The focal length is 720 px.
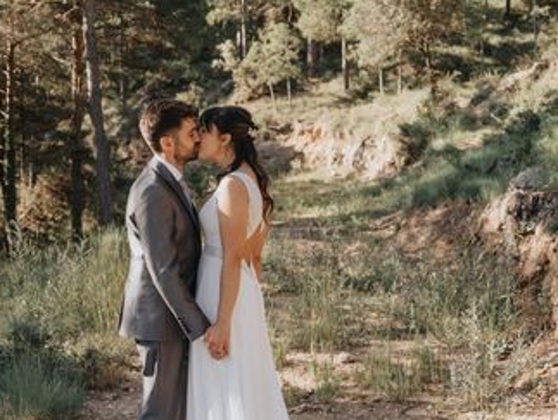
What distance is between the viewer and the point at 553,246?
7.82m

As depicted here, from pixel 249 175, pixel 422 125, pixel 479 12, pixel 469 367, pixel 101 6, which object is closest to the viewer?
pixel 249 175

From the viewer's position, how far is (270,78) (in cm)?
3301

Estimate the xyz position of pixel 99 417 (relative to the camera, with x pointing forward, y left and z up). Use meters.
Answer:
(5.98, 1.51, -1.74)

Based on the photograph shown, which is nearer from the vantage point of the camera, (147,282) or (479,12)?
(147,282)

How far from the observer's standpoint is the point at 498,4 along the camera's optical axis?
3870 cm

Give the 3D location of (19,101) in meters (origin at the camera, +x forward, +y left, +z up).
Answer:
(24.48, 9.07, 3.81)

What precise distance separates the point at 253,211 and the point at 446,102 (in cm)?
2207

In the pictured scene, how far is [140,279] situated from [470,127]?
56.9ft

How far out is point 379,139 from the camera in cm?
2426

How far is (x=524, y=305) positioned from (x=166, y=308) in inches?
194

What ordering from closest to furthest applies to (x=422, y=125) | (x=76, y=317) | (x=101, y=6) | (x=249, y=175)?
1. (x=249, y=175)
2. (x=76, y=317)
3. (x=101, y=6)
4. (x=422, y=125)

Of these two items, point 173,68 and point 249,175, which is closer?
point 249,175

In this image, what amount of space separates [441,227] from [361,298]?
10.8ft

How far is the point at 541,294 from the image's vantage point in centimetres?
765

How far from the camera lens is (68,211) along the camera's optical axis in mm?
25479

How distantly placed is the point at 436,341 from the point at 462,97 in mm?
19213

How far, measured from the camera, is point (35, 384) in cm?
591

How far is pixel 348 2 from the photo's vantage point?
1264 inches

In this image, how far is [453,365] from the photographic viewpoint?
616 centimetres

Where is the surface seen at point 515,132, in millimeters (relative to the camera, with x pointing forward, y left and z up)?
(15254, -4910, 1630)

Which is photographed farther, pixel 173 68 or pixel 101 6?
pixel 173 68

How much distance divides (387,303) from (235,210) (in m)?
5.28
